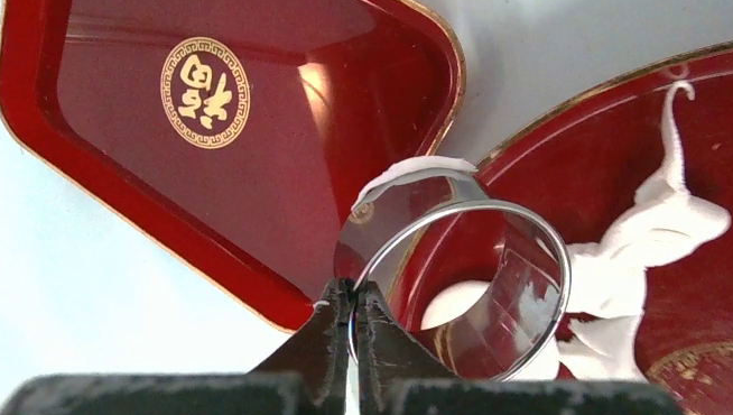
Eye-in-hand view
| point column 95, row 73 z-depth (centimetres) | 27.8 |
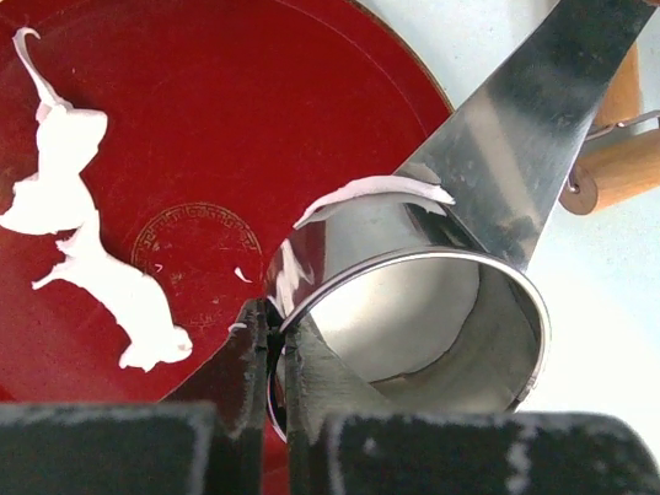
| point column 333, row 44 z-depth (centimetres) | 26.4 |
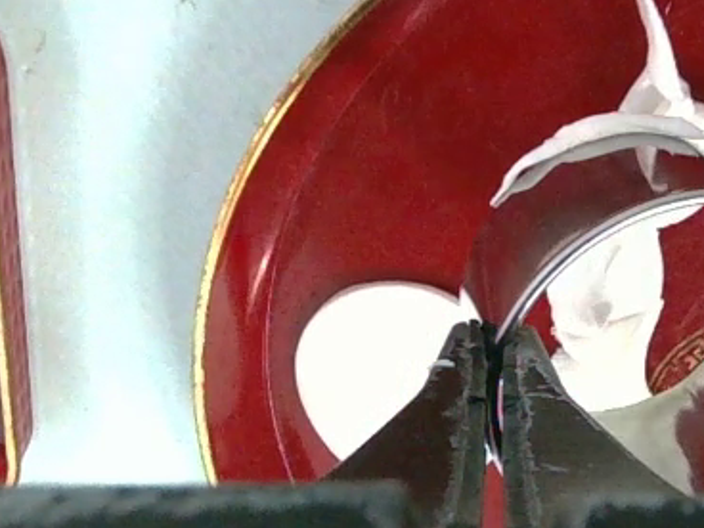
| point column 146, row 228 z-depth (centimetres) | 23.7 |
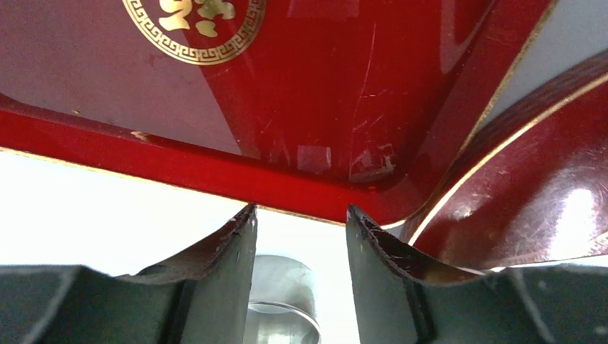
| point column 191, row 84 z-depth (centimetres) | 13.5 |
